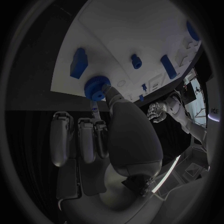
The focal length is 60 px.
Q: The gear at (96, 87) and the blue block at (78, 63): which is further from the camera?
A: The gear is further.
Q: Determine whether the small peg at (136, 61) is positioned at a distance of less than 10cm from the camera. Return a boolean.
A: true
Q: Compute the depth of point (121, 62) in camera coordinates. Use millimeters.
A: 93mm, roughly.
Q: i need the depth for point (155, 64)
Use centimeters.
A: Point (155, 64) sits about 11.0cm away.
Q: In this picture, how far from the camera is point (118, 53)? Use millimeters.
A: It's 76mm away.
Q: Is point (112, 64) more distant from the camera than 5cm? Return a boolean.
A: true
